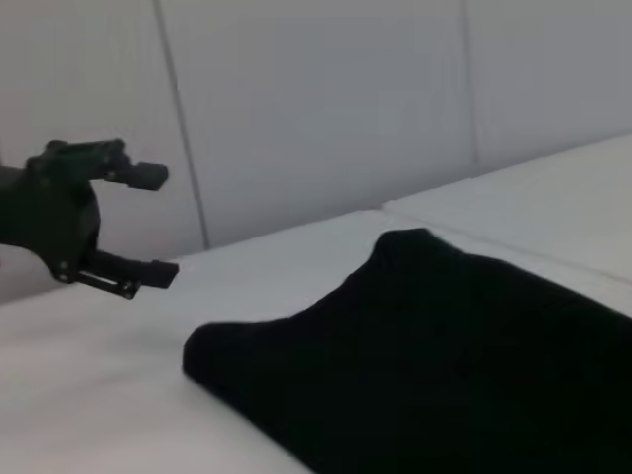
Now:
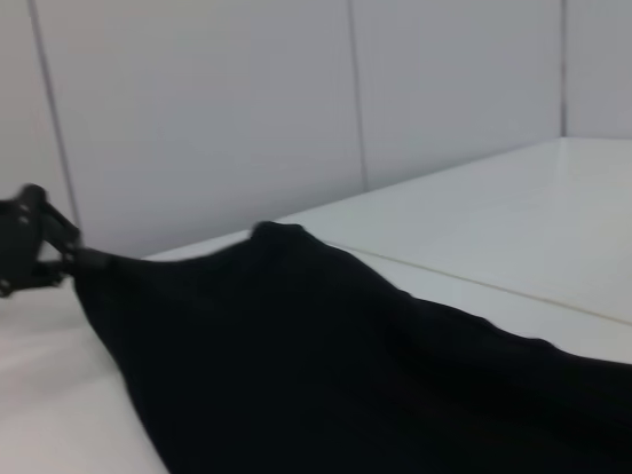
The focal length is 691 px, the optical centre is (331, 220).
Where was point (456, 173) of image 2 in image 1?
[573, 156]
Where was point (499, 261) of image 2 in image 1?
[623, 251]
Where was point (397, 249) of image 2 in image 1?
[512, 235]
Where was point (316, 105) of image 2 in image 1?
[428, 87]
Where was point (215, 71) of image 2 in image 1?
[330, 54]
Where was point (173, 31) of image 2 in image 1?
[290, 16]
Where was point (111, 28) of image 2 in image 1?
[233, 14]
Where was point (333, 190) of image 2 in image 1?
[443, 173]
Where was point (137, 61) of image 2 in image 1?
[256, 46]
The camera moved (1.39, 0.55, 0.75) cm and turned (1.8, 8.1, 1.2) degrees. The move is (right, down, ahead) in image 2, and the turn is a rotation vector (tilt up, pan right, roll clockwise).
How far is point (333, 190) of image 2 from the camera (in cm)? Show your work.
Same point in image 1: (443, 173)
Lens distortion: small
Corrected for the turn = (443, 173) rotated by (-1.8, -8.1, -1.2) degrees = (343, 194)
Parallax in x = 343 - 333 = 10 px
Pixels from centre = 343 - 331 = 12 px
Depth = (focal length × move right - pixels from centre × move ahead) / parallax = (691 × 1.39 - 12 × 0.75) / 10 = (960.49 - 9) / 10 = 951.49 / 10 = 95.1 cm
